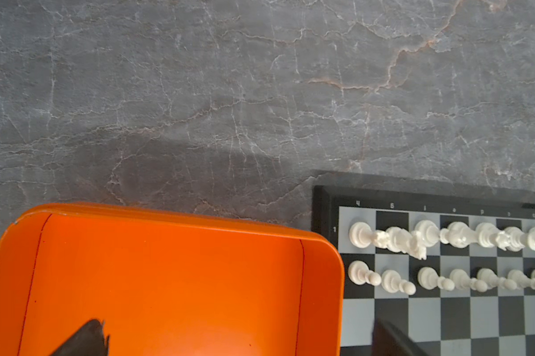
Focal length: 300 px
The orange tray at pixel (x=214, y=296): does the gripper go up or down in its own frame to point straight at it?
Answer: down
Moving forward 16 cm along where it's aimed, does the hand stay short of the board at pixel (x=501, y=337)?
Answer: no
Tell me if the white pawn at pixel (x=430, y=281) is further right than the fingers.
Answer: yes
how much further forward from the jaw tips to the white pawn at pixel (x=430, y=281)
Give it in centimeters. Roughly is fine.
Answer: 11 cm
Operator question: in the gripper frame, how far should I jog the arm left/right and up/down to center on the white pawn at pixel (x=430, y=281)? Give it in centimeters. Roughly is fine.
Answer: right: 15 cm; down: 10 cm
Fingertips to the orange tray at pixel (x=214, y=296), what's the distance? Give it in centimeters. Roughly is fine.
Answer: 12 cm
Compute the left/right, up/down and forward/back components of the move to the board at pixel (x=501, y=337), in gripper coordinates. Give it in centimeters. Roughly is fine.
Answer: right: 23 cm; down: 15 cm; forward: 10 cm
